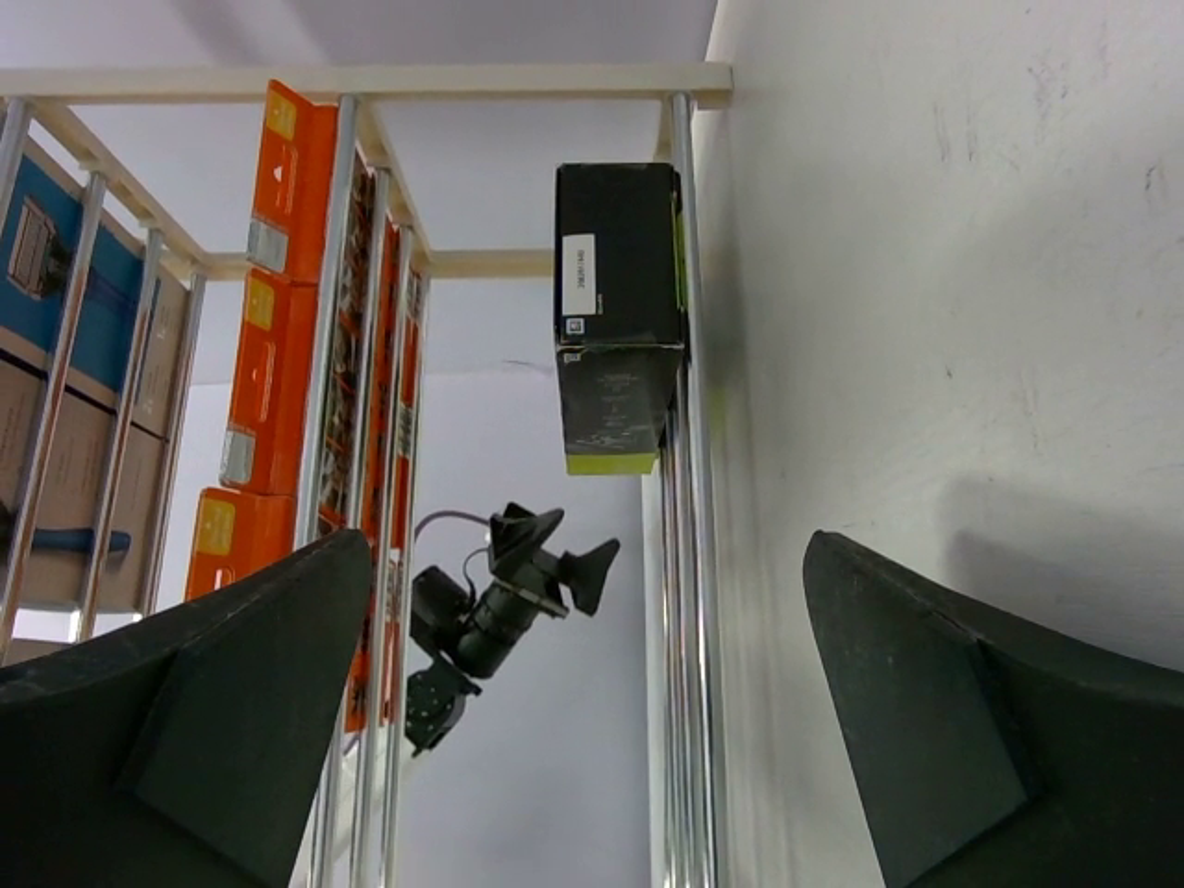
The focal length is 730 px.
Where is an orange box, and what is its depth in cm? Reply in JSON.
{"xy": [265, 430], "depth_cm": 31.0}
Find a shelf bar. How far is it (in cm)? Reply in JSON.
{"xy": [121, 426], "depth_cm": 43.1}
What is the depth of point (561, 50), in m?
0.45
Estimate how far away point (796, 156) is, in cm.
23.4
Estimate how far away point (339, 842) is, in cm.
36.9
